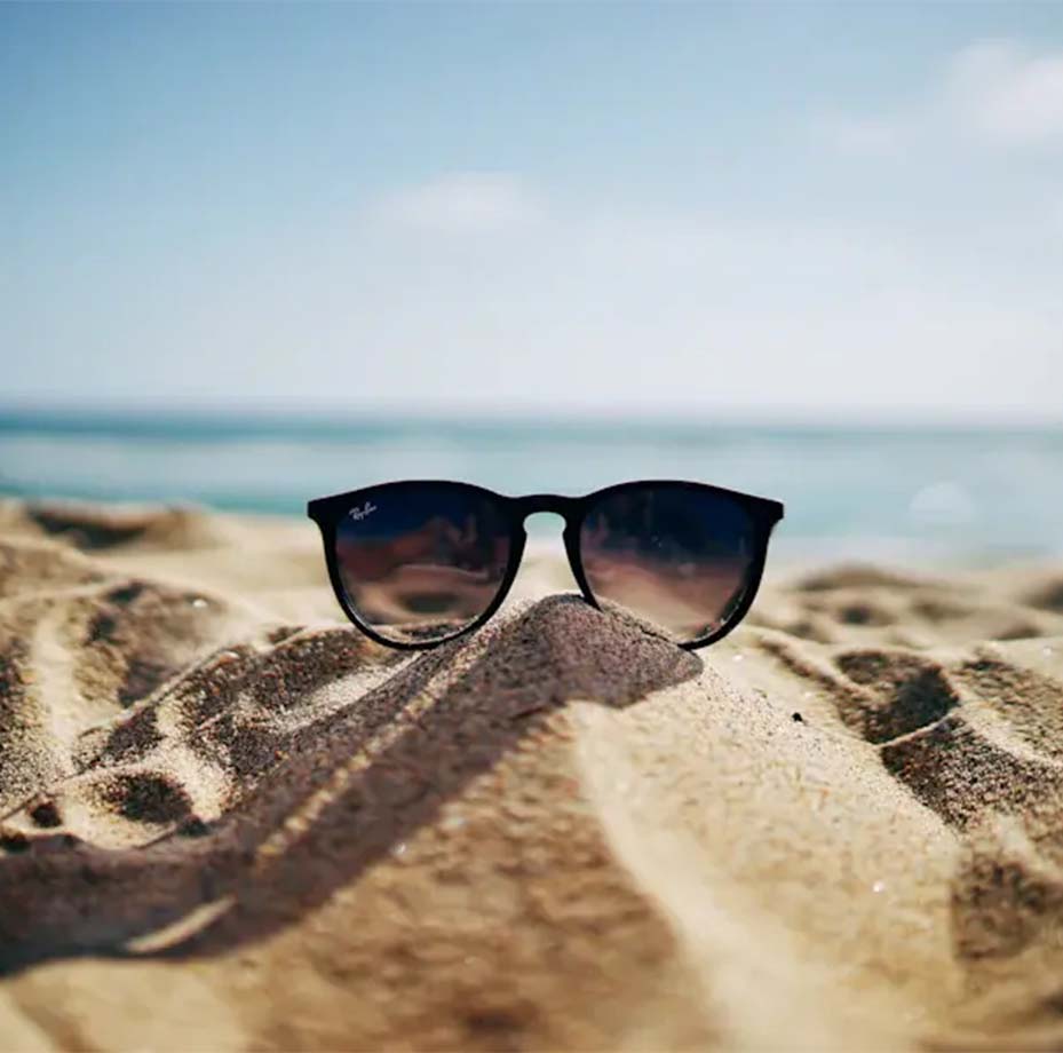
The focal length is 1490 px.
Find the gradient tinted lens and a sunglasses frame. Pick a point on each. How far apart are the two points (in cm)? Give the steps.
Gradient tinted lens: pixel (669, 556), depth ≈ 45.5 cm
Sunglasses frame: pixel (520, 538), depth ≈ 44.5 cm
Gap in the image plane ≈ 4.6 cm
Depth gap = 45.5 − 44.5 = 1.0 cm
Straight-line distance = √(gap in the image plane² + depth gap²) = √(4.6² + 1.0²) = 4.7 cm
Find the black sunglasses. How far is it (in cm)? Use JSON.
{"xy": [482, 549], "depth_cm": 45.1}
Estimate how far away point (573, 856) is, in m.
0.330
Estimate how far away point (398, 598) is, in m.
0.471
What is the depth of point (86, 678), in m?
0.526
